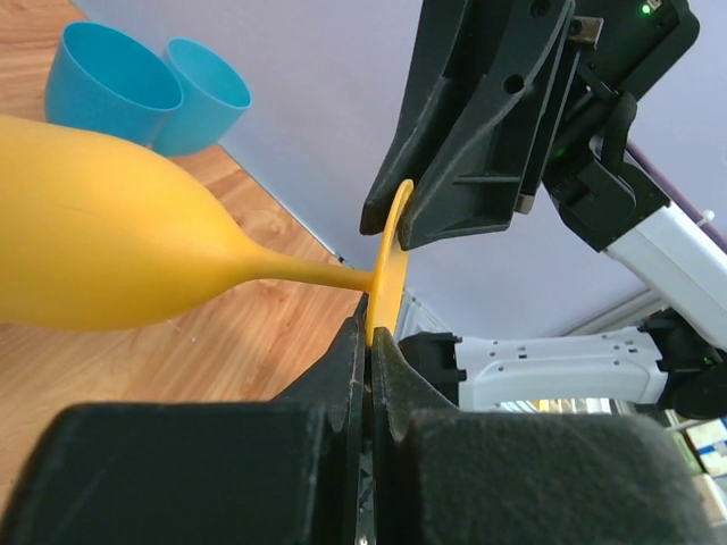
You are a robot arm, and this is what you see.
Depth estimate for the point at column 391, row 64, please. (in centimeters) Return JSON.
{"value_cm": 61.2}
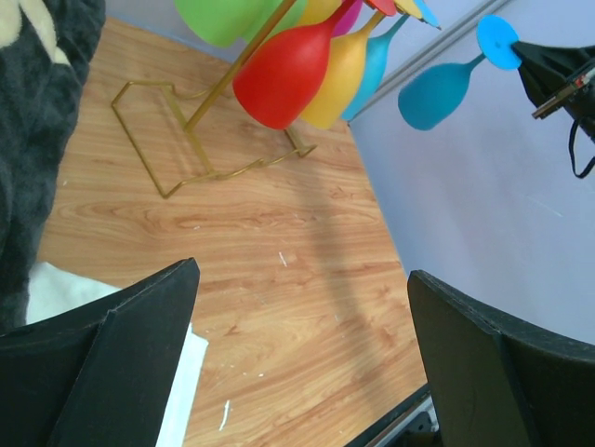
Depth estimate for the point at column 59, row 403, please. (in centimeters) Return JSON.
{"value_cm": 6.7}
